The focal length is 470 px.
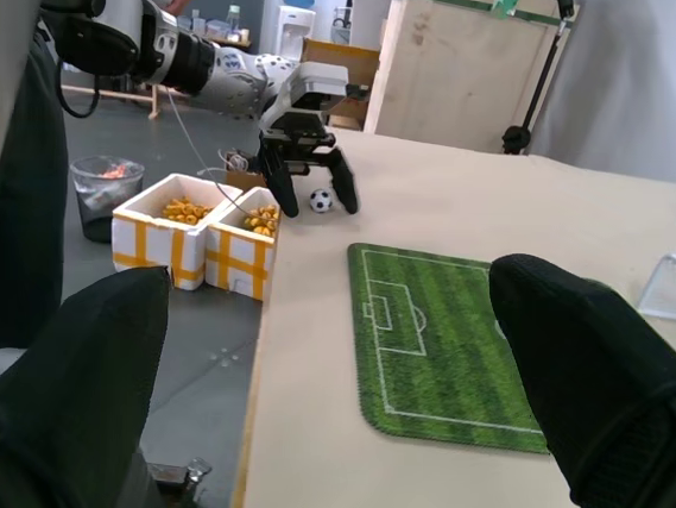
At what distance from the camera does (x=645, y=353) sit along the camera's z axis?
6.6 cm

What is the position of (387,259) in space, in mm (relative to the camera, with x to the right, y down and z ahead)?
(41, 5, 391)

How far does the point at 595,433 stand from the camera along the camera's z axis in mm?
70

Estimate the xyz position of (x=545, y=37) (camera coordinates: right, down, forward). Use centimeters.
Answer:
(56.3, -58.7, 127.6)

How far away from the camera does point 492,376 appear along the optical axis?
0.931 ft

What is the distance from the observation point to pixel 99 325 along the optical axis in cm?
6.8

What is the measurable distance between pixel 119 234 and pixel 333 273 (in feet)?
4.244

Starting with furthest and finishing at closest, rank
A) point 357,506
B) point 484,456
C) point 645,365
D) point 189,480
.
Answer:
point 189,480, point 484,456, point 357,506, point 645,365

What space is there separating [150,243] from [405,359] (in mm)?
1335

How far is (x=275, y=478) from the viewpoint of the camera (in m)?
0.199

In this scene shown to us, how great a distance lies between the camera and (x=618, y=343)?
6.8 cm

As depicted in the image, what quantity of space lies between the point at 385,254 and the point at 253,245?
1119 mm

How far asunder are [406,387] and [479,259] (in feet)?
0.646

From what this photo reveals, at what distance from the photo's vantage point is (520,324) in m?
0.092

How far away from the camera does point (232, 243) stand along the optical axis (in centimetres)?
148.9

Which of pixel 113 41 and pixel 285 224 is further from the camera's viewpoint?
pixel 285 224

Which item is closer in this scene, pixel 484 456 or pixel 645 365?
pixel 645 365

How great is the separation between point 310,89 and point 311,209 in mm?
118

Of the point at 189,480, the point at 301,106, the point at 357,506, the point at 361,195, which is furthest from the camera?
the point at 189,480

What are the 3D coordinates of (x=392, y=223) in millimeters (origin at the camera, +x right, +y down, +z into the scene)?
(53, -31, 467)

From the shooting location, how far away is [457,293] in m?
0.364

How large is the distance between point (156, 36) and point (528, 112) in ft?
4.032

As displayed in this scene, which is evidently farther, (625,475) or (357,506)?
(357,506)
